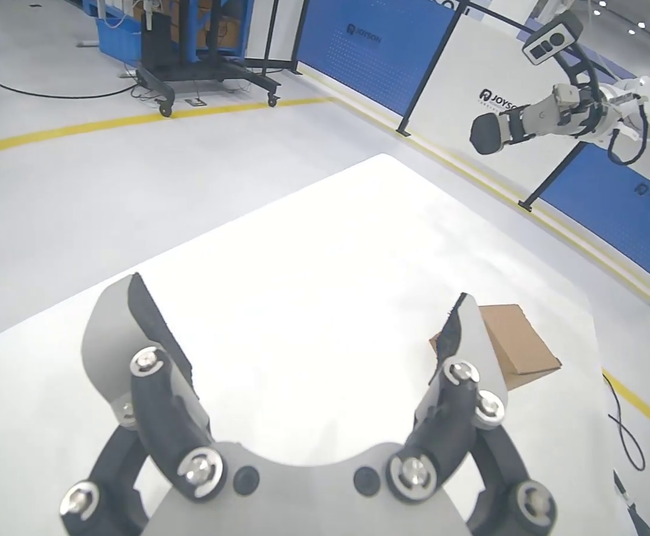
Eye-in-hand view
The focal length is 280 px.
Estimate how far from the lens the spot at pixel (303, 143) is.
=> 2.10 m
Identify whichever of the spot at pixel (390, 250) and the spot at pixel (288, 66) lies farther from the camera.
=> the spot at pixel (288, 66)
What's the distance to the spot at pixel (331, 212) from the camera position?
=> 0.48 m
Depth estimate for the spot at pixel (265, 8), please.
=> 2.63 m
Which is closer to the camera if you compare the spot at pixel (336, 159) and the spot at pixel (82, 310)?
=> the spot at pixel (82, 310)
